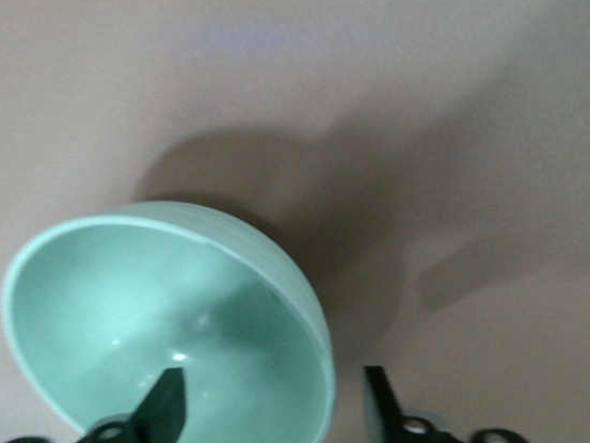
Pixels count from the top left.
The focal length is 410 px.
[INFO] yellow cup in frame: No
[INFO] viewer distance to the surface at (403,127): 153 millimetres
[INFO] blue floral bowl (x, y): No blue floral bowl in view
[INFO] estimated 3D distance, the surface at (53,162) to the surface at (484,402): 238 millimetres
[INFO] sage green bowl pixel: (162,335)
